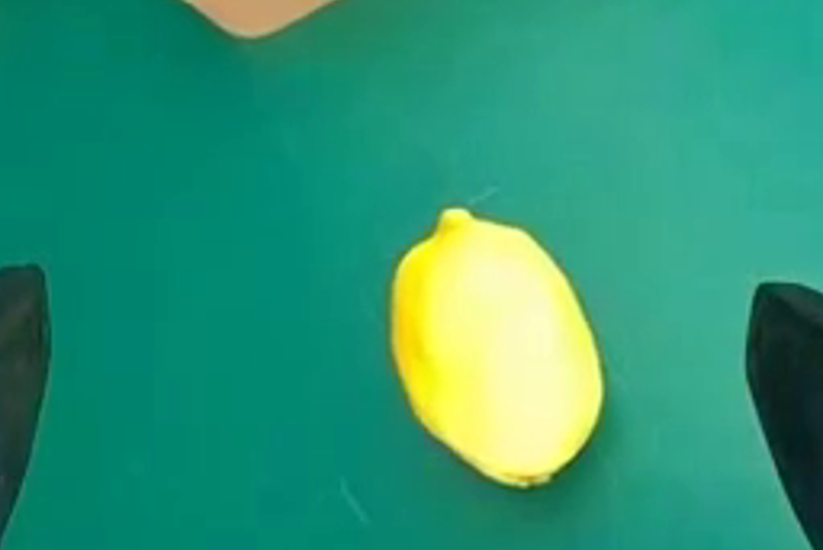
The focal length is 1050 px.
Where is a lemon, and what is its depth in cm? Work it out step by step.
Pixel: (496, 365)
Endpoints: (404, 258), (586, 440)
Span in pixels = sqrt((586 - 404)^2 + (440 - 258)^2) = 257 px
Actual span ≈ 6.2 cm
Distance = focal length * actual span / span in pixels = 1050 * 6.2 / 257 = 25.3 cm
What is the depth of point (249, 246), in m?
0.329
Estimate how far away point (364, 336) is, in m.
0.304
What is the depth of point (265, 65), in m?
0.354
